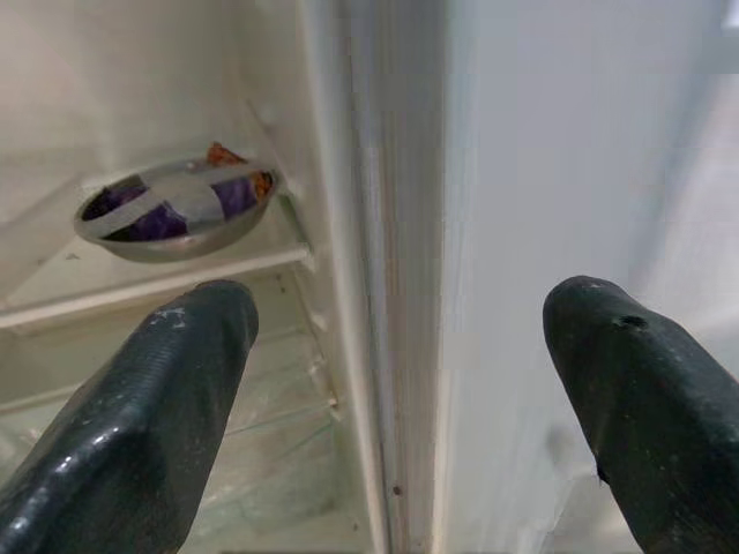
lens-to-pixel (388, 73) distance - 6.6 inches
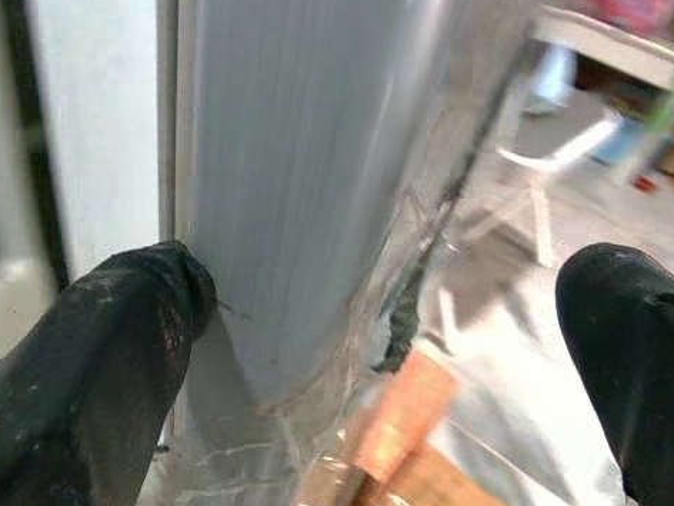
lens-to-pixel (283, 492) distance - 5.3 inches
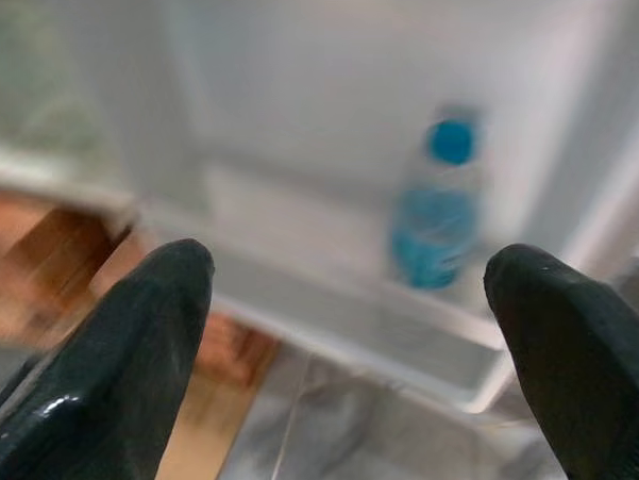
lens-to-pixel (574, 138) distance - 10.7 inches
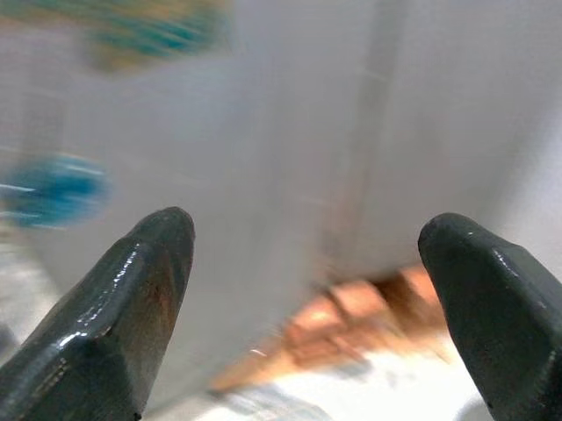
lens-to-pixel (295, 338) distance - 33.9 inches
